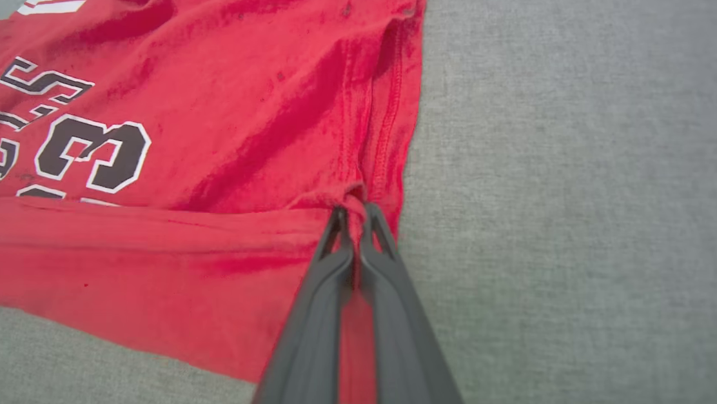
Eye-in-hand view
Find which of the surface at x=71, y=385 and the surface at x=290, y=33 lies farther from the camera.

The surface at x=290, y=33 lies farther out.

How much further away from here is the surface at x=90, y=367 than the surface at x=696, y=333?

By about 0.03 meters.

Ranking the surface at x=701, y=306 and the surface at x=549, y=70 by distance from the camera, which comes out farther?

The surface at x=549, y=70, by depth.

